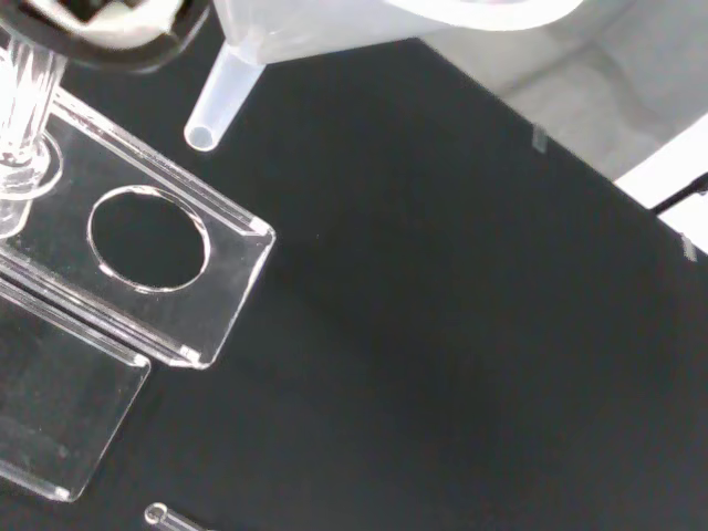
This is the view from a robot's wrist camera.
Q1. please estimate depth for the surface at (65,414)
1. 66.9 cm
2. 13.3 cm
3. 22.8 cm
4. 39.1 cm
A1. 4

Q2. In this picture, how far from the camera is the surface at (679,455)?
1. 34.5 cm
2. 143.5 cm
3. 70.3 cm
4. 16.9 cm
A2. 3

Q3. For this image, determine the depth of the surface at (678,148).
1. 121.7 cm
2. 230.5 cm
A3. 1

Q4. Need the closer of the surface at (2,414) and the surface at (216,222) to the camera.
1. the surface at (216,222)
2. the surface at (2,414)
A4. 2

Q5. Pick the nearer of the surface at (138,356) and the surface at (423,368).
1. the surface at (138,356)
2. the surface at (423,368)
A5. 1

